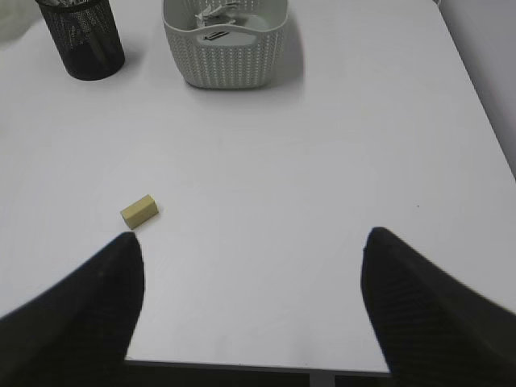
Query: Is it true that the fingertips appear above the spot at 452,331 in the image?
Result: Yes.
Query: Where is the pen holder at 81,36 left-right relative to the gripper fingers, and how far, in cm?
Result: Left by 19.7 cm.
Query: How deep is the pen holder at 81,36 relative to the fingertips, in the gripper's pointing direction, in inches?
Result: Approx. 15.9 in.
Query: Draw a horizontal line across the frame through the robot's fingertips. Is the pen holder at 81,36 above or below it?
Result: Above.
